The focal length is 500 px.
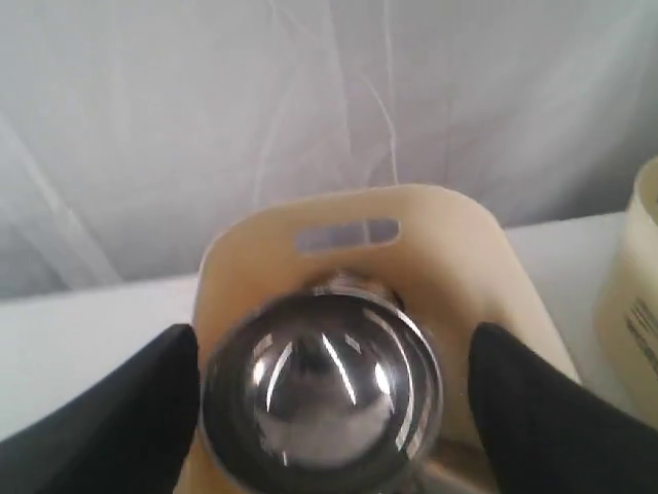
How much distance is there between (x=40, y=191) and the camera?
18.63 inches

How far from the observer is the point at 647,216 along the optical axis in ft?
0.964

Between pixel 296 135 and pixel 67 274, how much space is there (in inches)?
12.03

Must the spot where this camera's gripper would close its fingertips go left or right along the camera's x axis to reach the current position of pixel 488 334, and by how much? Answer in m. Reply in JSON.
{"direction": "right", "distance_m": 0.032}

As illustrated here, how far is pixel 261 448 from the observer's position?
24.3 centimetres

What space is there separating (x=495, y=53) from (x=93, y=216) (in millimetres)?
400

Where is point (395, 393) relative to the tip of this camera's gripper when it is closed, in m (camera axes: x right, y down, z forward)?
(0.032, 0.052, 0.133)

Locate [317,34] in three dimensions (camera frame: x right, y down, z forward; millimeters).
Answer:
(-8, -145, 390)

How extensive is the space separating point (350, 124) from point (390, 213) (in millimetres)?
143

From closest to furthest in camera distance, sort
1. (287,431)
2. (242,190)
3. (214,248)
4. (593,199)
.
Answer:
(287,431) → (214,248) → (242,190) → (593,199)

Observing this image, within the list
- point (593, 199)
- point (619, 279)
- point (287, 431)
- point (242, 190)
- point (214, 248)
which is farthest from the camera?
point (593, 199)

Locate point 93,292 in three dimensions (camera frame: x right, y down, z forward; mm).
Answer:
(-228, 67, 497)

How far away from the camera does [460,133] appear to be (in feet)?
1.561

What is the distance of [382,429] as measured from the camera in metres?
0.243

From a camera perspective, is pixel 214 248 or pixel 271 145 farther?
pixel 271 145

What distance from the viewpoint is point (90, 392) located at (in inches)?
3.39

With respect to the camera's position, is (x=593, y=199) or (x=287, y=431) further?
(x=593, y=199)

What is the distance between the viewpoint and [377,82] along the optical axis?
0.427 meters

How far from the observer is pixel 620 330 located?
13.87 inches

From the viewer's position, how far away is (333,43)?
0.397m

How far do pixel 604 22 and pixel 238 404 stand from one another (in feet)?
1.291

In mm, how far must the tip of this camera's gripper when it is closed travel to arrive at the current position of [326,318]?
161

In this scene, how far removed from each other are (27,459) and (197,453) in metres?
0.184

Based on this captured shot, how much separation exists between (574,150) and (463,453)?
1.043 ft

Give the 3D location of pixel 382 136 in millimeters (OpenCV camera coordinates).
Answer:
(52, -81, 469)

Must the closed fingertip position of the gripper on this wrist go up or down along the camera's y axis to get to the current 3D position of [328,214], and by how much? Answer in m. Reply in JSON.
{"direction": "up", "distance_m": 0.038}

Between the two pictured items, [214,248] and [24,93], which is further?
[24,93]
